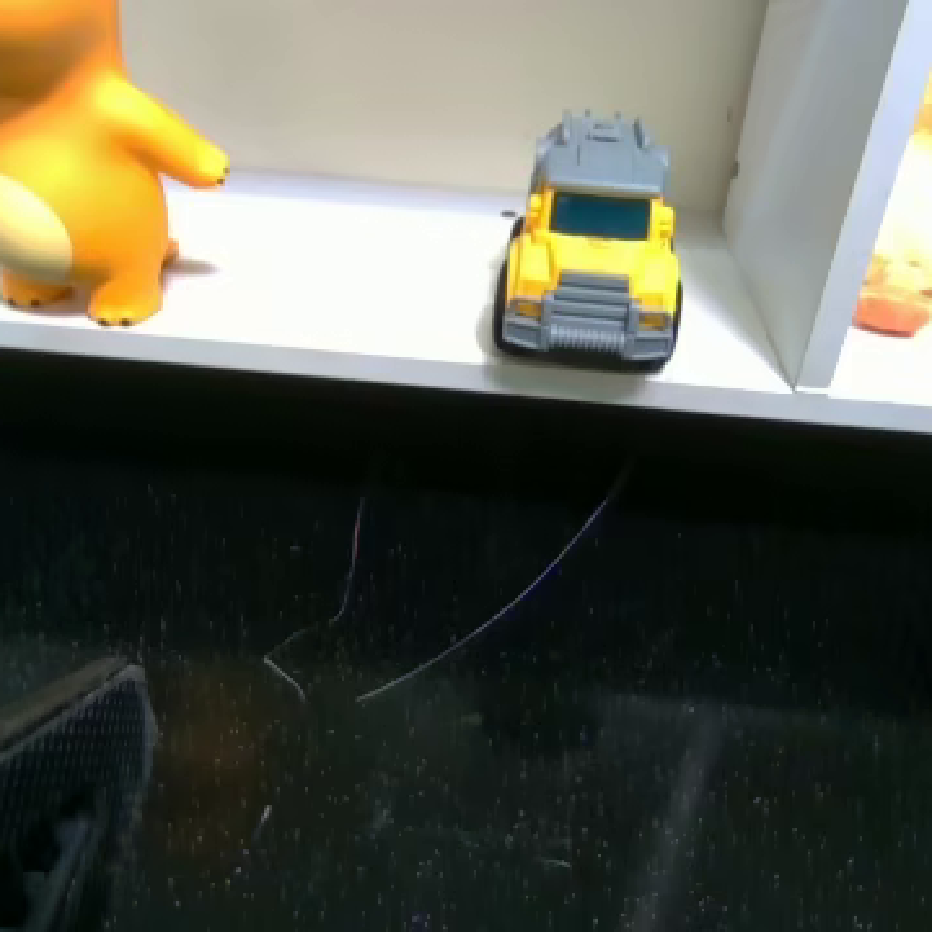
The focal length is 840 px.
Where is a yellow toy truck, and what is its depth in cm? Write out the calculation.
Location: (586, 309)
Endpoints: (514, 228), (671, 248)
Size in the image = √((671 - 514)² + (248 - 228)²) = 158 px
Physical size ≈ 5.3 cm
Distance from the camera = focal length × physical size / size in the image = 840 × 5.3 / 158 = 28.2 cm
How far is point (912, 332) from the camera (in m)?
0.33
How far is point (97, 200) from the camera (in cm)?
27.4
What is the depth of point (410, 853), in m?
0.24
